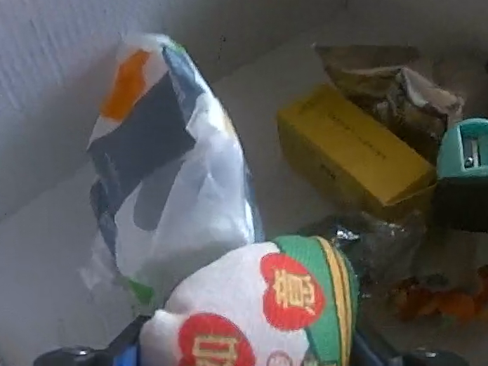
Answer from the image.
Q1. Before the grasp: does the yellow block seen at column 342, row 150 fit within a 0.096 m grip aperture?
A. Yes
B. No
A1. A

Q2. From the camera's point of view, is the small plush face toy seen at column 248, row 347 or the yellow block seen at column 342, row 150 farther away?
A. the yellow block
B. the small plush face toy
A2. A

